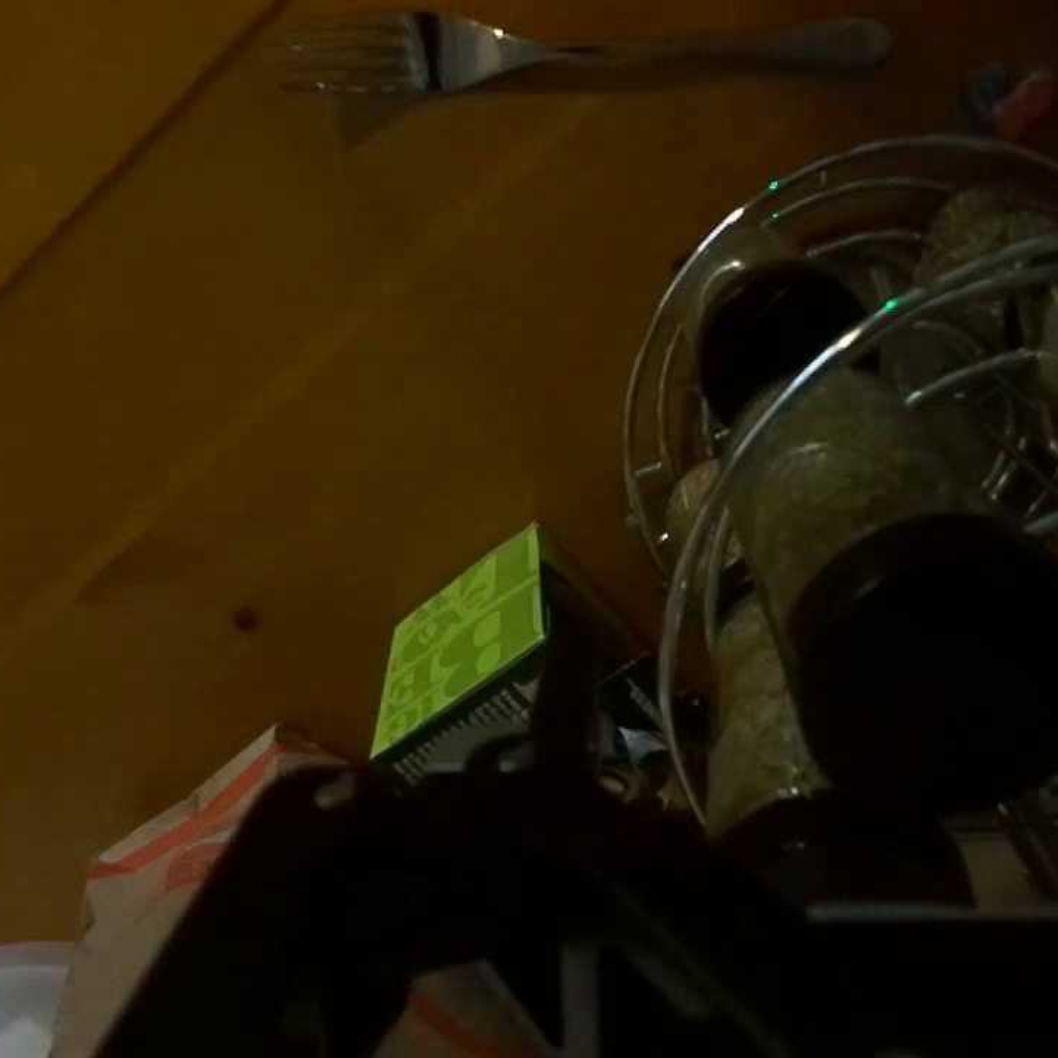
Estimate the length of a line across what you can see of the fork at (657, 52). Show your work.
Real size ≈ 18.3 cm
Endpoints: (279, 52), (886, 52)
Size in the image = 886 − 279 = 607 px
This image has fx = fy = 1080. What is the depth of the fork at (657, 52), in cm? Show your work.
Distance = focal length × real size / size in the image = 1080 × 18.3 / 607 = 32.6 cm
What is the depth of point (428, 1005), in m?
0.354
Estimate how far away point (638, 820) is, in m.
0.100
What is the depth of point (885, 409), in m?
0.197
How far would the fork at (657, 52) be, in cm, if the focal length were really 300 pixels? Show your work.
Distance = focal length × real size / size in the image = 300 × 18.3 / 607 = 9.0 cm
